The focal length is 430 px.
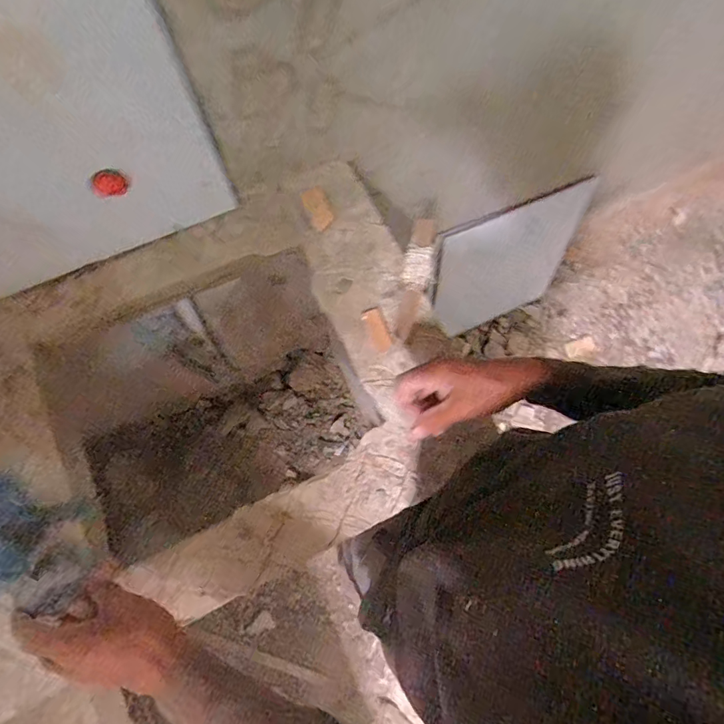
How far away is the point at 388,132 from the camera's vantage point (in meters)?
0.671

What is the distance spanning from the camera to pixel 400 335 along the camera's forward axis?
0.595m

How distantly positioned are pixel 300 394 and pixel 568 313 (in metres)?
1.109

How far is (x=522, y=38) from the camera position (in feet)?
2.216

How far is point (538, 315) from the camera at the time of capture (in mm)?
1670

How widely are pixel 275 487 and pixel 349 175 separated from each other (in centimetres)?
111.0

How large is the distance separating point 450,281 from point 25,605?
1607 mm

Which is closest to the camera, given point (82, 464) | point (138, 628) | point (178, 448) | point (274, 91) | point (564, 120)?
point (138, 628)

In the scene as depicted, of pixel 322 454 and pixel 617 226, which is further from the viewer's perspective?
pixel 617 226

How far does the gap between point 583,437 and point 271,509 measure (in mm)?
375

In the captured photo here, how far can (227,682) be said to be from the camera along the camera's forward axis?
0.367m

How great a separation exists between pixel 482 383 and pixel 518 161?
922mm

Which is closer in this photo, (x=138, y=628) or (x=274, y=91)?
(x=138, y=628)

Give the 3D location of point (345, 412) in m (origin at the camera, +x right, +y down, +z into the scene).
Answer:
(-0.061, 0.188, 1.590)

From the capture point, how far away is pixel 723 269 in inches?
73.68

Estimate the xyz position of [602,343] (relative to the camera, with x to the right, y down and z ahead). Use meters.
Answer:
(0.960, -0.076, 1.697)

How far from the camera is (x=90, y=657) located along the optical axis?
1.180 feet

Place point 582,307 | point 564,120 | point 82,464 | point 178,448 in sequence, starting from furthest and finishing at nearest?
1. point 582,307
2. point 178,448
3. point 564,120
4. point 82,464

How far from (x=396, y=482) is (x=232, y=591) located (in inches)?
9.39

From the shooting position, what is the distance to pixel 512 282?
1.742 m

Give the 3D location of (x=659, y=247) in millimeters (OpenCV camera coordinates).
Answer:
(1296, -498, 1856)

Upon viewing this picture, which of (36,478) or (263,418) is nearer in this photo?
(36,478)

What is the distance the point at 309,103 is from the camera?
1.850ft
